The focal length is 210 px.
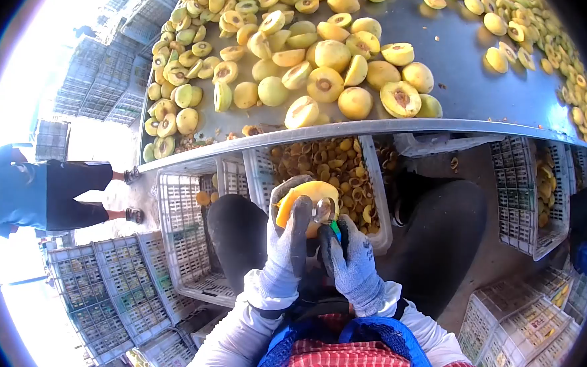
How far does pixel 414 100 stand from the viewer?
0.294 m

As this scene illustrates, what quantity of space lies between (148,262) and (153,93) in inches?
29.69

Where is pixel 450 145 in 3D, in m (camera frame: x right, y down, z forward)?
(0.398, -0.104, 0.404)

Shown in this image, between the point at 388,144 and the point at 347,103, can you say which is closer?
the point at 347,103

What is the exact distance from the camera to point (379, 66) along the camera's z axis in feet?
1.043

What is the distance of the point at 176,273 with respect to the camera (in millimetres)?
700

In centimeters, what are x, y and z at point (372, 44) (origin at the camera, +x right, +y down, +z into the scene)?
(15.5, -28.3, 32.0)

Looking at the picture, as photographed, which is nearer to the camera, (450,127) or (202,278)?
(450,127)

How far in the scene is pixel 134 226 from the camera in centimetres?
116.2

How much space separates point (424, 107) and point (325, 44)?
21.2 centimetres

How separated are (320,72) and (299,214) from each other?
0.269 m

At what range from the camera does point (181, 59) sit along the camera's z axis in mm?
462

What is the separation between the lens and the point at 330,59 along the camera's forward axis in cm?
32.4

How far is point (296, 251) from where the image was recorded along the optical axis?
0.753ft

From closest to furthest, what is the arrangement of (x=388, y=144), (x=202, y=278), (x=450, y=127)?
(x=450, y=127), (x=388, y=144), (x=202, y=278)

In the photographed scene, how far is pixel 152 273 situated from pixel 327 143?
96.5 centimetres

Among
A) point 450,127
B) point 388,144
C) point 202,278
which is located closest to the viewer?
point 450,127

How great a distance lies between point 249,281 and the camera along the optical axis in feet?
0.850

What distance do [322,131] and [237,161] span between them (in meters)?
0.463

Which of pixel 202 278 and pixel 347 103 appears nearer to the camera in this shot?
pixel 347 103

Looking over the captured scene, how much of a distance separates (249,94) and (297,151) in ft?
0.920

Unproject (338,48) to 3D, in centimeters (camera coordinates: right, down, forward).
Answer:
(8.0, -25.0, 31.1)

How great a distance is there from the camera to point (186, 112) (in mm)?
452
